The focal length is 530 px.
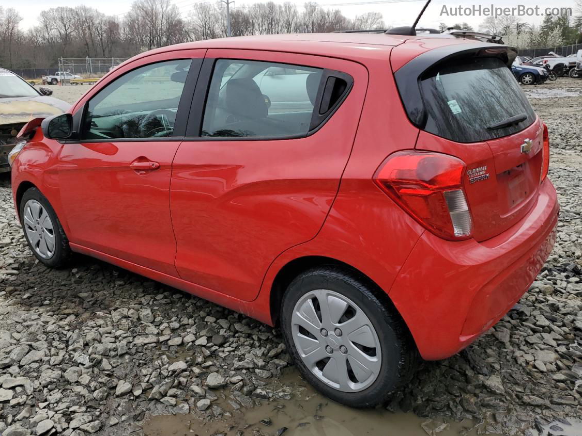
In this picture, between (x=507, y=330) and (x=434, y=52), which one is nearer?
(x=434, y=52)

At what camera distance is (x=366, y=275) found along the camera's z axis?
236 centimetres

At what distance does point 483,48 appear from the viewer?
265cm

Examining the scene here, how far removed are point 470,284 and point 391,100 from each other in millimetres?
851

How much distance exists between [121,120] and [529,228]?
2.57 m

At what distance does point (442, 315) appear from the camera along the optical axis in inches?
89.0

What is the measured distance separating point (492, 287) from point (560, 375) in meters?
0.99

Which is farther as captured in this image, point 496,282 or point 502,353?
point 502,353

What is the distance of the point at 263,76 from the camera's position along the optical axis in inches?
111

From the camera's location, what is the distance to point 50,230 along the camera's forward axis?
429 cm

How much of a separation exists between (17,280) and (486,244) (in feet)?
12.1

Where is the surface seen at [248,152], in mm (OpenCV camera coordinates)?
(-219, -334, 2731)

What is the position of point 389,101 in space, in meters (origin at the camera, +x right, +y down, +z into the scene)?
(0.43, -0.51, 2.34)

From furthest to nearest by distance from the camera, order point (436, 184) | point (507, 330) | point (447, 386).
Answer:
point (507, 330)
point (447, 386)
point (436, 184)

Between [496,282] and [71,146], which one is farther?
[71,146]

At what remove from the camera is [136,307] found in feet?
12.4

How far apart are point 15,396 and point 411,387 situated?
2109 mm

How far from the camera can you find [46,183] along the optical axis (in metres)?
4.05

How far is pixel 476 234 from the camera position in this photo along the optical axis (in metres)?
2.30

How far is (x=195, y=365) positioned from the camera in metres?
3.09

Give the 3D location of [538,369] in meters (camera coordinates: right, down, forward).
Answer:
(1.35, 0.83, 2.96)

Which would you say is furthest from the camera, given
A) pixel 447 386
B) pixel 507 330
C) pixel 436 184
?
pixel 507 330

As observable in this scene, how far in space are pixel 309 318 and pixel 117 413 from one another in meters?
1.09
